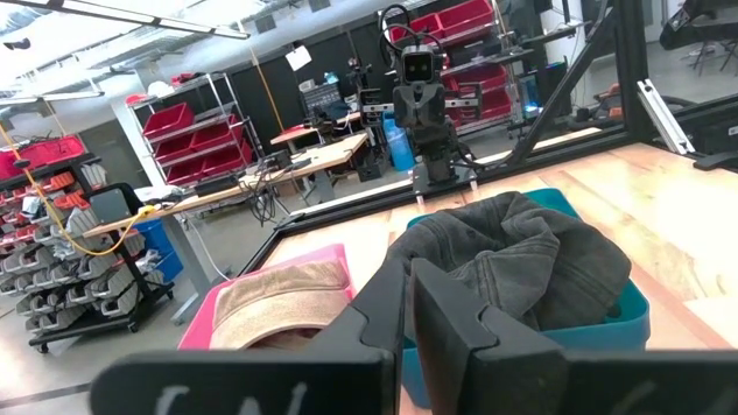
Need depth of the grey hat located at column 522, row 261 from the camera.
10.2 inches.
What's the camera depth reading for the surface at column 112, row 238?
Somewhere near 108.2 inches.
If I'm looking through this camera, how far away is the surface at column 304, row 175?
I'd estimate 84.5 inches.
